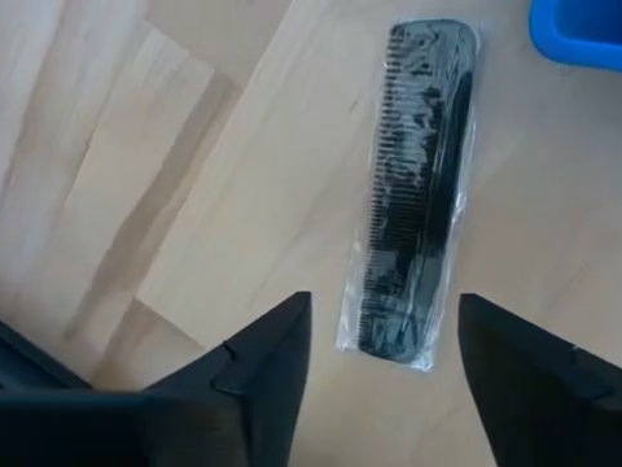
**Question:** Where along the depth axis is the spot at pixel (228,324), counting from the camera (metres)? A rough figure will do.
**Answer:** 0.18 meters

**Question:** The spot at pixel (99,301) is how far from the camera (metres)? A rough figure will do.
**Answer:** 0.20 meters

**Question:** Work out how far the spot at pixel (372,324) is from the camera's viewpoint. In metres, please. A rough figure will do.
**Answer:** 0.17 meters

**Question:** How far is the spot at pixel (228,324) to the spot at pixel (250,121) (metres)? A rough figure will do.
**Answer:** 0.09 meters

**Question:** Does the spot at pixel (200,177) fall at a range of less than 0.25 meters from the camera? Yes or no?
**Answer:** Yes

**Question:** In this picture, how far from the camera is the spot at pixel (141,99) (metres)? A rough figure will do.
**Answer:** 0.17 meters

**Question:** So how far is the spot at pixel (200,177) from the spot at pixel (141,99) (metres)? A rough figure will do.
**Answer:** 0.04 meters

